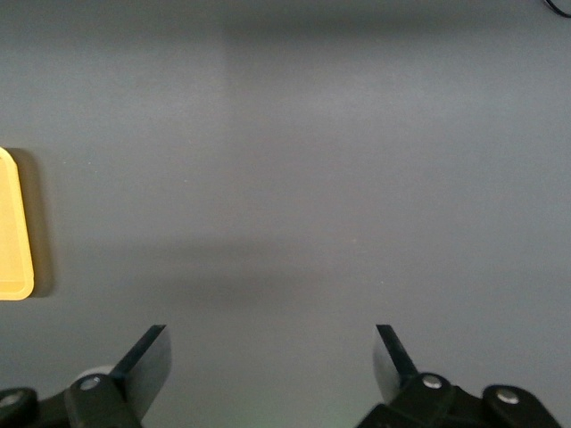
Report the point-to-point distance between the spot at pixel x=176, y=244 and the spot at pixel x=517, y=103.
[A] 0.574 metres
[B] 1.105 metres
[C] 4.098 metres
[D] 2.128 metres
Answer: A
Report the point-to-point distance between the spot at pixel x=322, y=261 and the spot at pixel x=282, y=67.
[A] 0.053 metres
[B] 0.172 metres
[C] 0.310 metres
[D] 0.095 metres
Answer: C
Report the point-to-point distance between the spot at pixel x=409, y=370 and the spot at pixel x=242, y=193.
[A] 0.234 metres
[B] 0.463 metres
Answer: B
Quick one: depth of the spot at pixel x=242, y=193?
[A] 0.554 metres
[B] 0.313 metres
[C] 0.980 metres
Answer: A
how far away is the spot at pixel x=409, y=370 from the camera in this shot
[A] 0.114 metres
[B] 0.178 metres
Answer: A
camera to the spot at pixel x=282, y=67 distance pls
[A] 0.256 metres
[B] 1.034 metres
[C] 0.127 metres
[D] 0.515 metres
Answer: D
